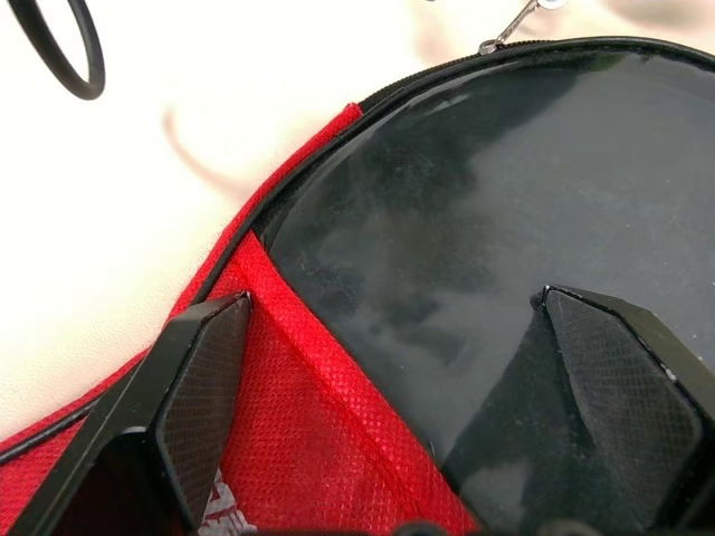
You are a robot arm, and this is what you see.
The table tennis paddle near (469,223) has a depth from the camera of 11 cm.
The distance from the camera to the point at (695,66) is 13 cm.
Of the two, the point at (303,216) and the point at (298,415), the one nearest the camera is the point at (298,415).
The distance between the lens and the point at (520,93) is 13 cm.
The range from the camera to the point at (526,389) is 10 cm.
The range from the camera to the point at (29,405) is 11 cm.
